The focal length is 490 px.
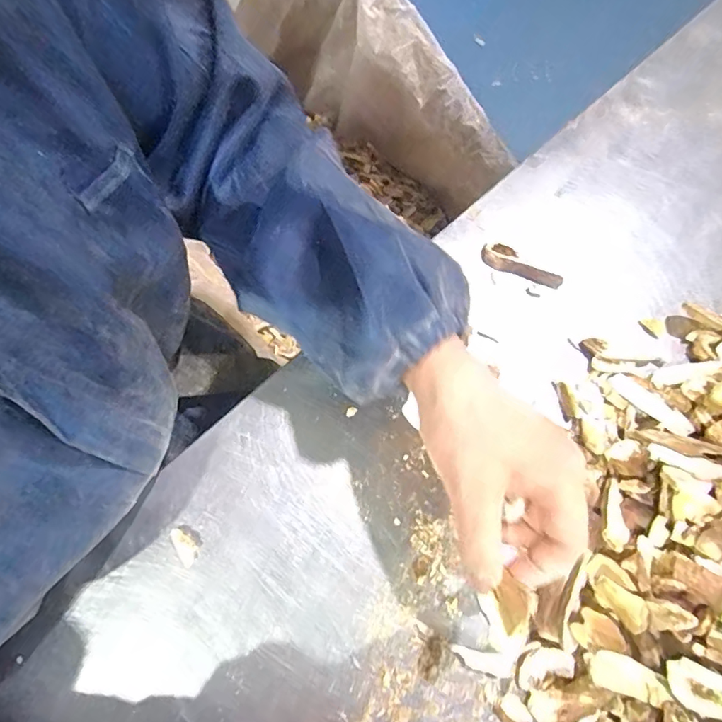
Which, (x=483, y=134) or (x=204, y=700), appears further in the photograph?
(x=483, y=134)

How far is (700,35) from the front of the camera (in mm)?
490

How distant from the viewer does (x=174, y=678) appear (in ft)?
0.905

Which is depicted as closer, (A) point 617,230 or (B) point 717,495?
(B) point 717,495

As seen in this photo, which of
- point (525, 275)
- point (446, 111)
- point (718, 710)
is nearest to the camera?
point (718, 710)

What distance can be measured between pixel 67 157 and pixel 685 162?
473 mm

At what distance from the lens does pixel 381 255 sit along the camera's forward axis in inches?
9.45

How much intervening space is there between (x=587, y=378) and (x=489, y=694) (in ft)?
0.702

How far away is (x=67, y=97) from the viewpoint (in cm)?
18.7

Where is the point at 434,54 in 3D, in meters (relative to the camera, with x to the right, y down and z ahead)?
(0.090, -0.374, 0.598)

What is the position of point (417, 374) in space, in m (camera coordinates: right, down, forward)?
(0.029, 0.007, 0.248)

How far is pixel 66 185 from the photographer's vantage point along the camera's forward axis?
204 mm

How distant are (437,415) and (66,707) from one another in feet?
0.852

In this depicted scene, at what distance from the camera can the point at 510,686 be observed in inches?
11.22

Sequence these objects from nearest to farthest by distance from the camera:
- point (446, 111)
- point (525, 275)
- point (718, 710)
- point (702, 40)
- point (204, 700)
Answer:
point (718, 710), point (204, 700), point (525, 275), point (702, 40), point (446, 111)

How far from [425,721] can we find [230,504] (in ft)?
0.554

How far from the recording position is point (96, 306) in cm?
21.0

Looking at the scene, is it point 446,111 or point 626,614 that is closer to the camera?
point 626,614

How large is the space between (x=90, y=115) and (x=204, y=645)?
279mm

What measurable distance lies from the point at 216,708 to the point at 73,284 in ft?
0.787

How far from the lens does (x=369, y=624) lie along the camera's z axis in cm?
29.5

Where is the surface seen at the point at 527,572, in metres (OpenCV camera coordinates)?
(0.085, 0.108, 0.250)

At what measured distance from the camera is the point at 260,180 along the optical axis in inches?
10.68
